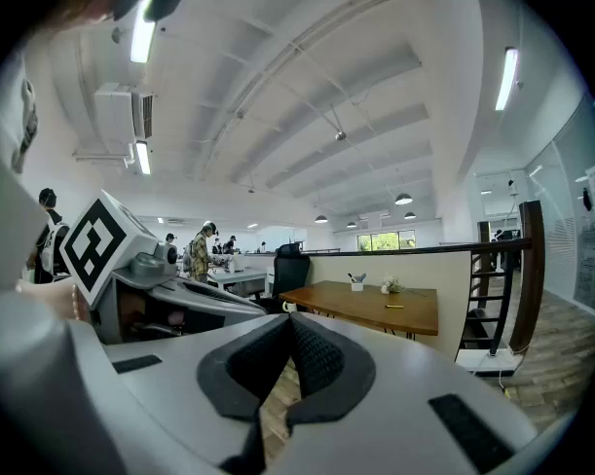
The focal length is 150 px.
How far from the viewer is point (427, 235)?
479.2 centimetres

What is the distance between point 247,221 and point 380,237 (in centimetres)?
559.1

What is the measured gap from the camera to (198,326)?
0.294ft

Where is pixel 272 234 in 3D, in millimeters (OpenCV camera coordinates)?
(-1031, -141, 5926)

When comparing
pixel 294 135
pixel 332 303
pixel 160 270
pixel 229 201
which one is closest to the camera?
pixel 160 270

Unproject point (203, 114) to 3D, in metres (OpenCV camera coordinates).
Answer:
(-1.627, -2.169, 1.849)

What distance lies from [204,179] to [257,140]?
2.161 metres

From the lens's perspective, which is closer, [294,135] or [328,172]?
[294,135]

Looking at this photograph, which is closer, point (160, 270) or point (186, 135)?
point (160, 270)

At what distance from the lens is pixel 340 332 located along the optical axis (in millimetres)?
74

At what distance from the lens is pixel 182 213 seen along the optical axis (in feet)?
12.100

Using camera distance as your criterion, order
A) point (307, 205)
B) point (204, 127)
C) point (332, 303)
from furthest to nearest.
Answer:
point (307, 205) → point (204, 127) → point (332, 303)

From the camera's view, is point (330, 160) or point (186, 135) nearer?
point (186, 135)

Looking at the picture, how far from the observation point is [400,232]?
560.0 cm

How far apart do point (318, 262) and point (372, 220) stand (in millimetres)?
5604

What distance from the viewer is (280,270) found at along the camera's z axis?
5.666 feet

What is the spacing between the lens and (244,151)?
3243mm

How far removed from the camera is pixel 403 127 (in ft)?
8.119

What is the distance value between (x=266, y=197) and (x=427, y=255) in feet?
17.115

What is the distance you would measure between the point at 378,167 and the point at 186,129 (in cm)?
507.5

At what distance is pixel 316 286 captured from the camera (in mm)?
1266

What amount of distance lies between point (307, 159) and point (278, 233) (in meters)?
3.096

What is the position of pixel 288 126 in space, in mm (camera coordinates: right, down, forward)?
(-169, -2352, 2679)
